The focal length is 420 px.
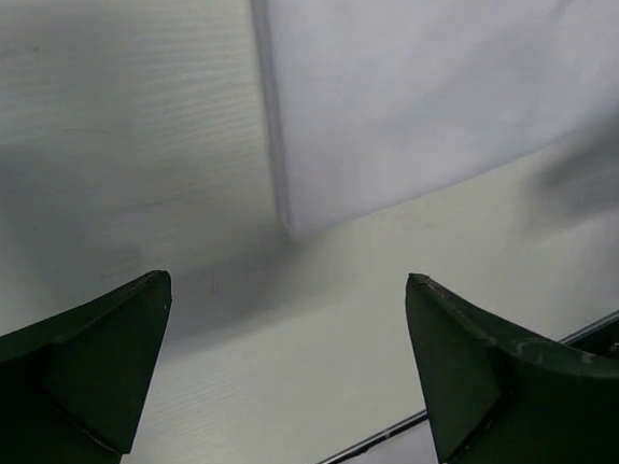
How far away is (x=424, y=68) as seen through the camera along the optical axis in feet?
0.612

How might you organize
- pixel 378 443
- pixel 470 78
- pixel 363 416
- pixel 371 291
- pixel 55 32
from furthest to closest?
pixel 378 443 → pixel 363 416 → pixel 371 291 → pixel 470 78 → pixel 55 32

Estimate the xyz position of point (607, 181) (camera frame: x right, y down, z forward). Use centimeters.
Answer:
(21.5, -3.6, 30.6)

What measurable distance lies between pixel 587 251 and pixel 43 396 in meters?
0.387

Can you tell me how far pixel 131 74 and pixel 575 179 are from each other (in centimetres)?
28.1

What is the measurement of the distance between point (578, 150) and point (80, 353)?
296mm

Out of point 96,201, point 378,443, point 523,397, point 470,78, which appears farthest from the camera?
point 378,443

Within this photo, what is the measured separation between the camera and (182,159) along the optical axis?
15.9 cm

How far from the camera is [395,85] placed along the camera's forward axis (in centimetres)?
18.4

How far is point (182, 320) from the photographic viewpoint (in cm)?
19.6

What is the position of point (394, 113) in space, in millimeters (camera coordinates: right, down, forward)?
(38, -53, 191)

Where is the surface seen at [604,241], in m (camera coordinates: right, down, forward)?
(0.245, 0.008, 0.352)

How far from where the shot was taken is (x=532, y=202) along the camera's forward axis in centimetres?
27.7

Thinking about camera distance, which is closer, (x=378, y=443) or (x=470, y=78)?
(x=470, y=78)

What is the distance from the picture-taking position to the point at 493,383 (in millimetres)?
81

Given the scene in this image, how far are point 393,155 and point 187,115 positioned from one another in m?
0.099

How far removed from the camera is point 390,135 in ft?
0.645

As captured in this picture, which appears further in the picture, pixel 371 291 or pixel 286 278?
pixel 371 291

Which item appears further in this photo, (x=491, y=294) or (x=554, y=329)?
(x=554, y=329)

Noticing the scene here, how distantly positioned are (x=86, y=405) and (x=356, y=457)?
0.300 m

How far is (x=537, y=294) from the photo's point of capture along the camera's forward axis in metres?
0.346

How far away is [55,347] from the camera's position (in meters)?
0.082

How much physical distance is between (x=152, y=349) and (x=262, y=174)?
81 mm
